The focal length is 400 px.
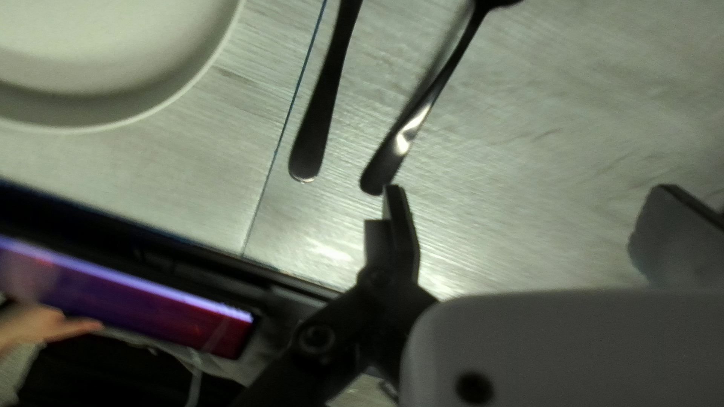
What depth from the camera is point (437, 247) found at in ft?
0.984

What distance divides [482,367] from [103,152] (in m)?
0.281

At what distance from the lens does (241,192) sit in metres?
0.281

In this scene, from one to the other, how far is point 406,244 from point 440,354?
0.044m

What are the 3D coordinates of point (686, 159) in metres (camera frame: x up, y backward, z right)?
(0.028, -0.270, 0.220)

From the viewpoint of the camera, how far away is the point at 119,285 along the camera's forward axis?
1.013ft

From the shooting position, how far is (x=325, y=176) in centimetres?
27.5

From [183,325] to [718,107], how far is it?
17.24 inches

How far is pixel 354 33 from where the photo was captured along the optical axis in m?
0.236

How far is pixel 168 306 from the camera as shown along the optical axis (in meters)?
0.327

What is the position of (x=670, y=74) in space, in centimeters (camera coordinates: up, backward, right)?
(7.7, -24.6, 19.1)

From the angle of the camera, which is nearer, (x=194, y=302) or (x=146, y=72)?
(x=146, y=72)

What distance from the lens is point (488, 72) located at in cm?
24.6

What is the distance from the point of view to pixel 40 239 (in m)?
0.283

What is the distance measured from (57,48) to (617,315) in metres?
0.299

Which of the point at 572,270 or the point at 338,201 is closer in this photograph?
the point at 338,201

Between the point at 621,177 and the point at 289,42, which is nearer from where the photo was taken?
the point at 289,42

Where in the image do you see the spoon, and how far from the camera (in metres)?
(422,112), 0.255 metres

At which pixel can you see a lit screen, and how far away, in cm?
(121, 294), 33.0 cm
